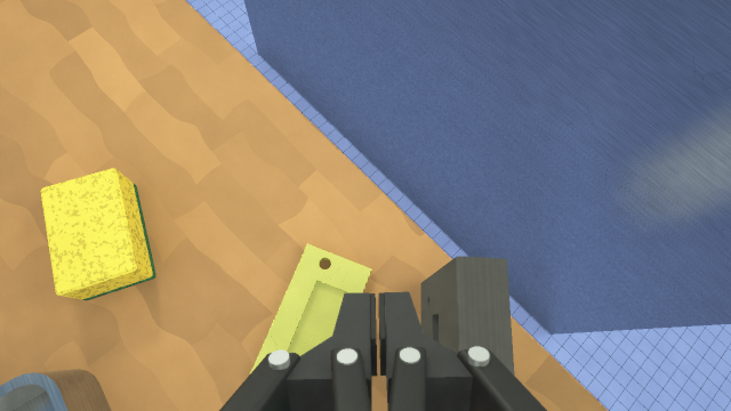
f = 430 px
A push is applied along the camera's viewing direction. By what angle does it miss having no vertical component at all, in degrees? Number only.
71
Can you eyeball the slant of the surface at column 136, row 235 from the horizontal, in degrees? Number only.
90
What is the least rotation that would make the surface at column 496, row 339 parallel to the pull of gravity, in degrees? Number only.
90
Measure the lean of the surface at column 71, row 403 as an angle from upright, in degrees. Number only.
1
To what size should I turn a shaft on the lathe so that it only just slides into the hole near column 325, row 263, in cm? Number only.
1.0
